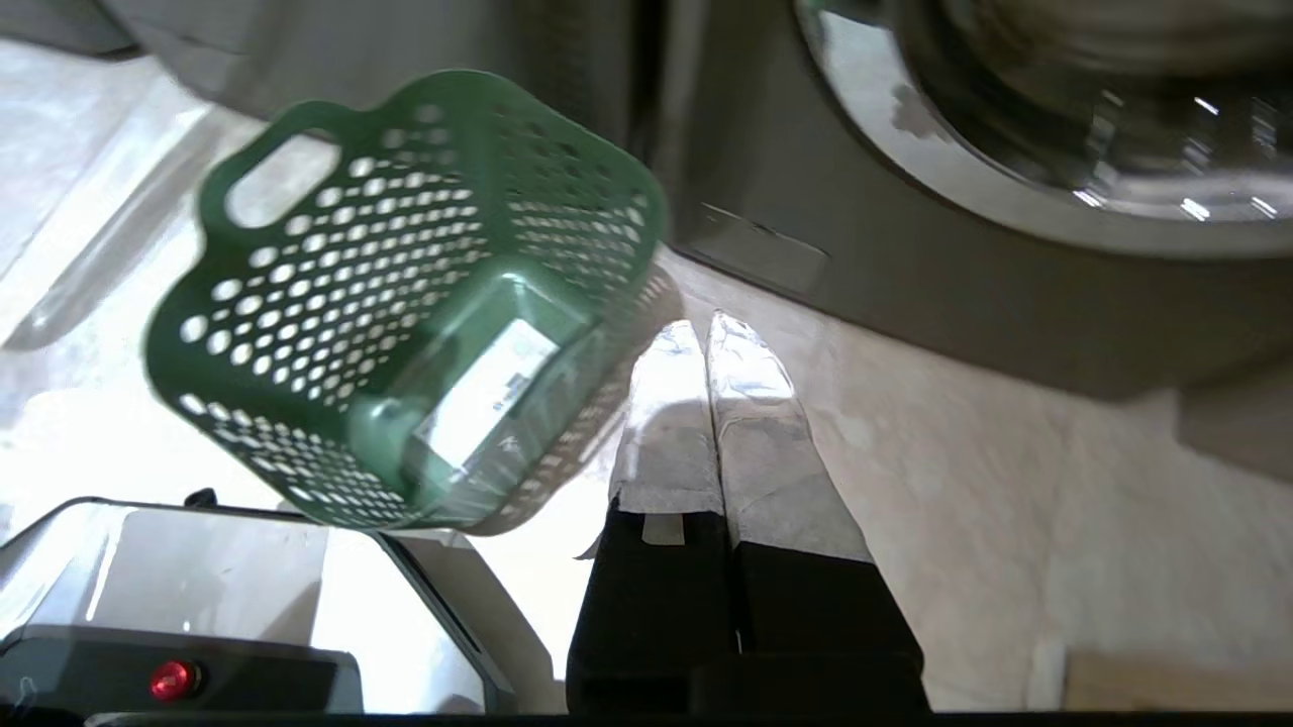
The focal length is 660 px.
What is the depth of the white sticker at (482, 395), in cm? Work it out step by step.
True span ~ 19.2 cm
Endpoints: (436, 452), (536, 330)
Span in pixels = sqrt((536 - 436)**2 + (452 - 330)**2) = 158 px
Distance = focal length * true span / span in pixels = 660 * 19.2 / 158 = 80.2 cm
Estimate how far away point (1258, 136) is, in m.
0.402
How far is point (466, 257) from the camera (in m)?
0.789
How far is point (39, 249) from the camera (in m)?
0.828
